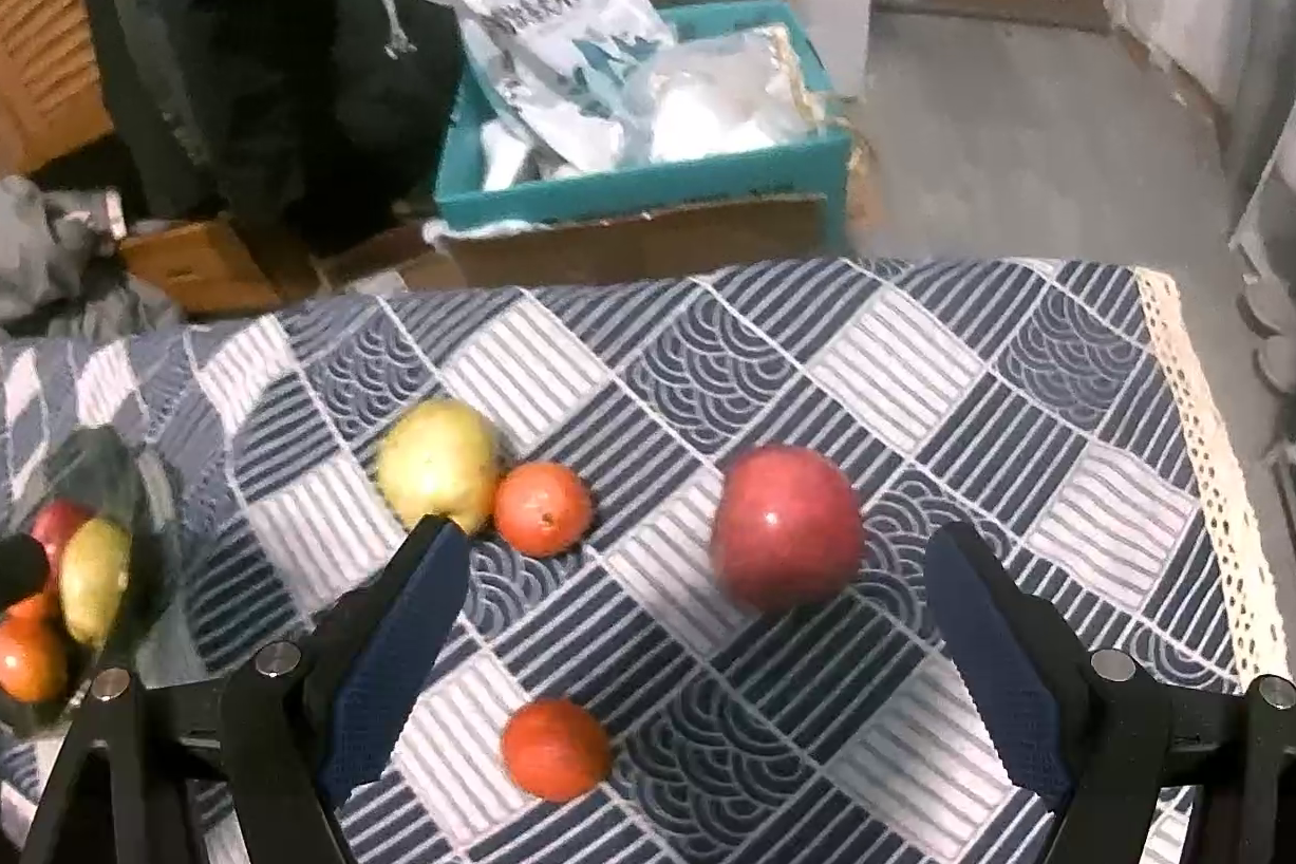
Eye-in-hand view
Q1. Splitting the image with a vertical line between the red apple and the orange @ (544, 508), is the red apple in the left or right part?
A1. right

Q2. If a bug swapped left and right in a detector, which object would it wrongly call the left one, the red apple or the yellow-green pear?
A2. the red apple

Q3. If only the right half of the picture were kept, would the yellow-green pear be cropped out?
A3. yes

